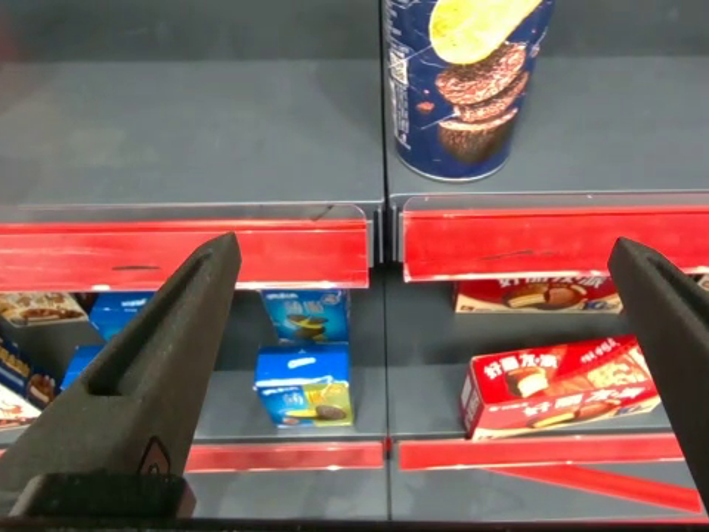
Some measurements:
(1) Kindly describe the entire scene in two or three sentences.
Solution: Two dark gripper fingers extend into view in front of grey shelving with red strips along the front edges. A dark blue cylindrical container with pictures of a chip and dark round pieces stands on the upper shelf, while blue boxes and red boxes sit on the shelf below. Further packages are partly visible at the left edge.
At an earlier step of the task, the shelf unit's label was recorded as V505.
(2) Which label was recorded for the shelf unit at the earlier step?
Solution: The label was V505.
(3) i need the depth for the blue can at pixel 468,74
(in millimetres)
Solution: 208 millimetres
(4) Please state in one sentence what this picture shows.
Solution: The picture shows grey shelves with red front strips holding packaged snacks, seen between the two dark fingers of a gripper.
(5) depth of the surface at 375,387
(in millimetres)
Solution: 562 millimetres
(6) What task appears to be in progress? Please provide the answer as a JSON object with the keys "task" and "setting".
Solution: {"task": "apparently picking or placing packaged snacks with a gripper", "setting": "store-style shelves"}
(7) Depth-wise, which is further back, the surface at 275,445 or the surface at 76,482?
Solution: the surface at 275,445
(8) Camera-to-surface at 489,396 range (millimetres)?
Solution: 462 millimetres
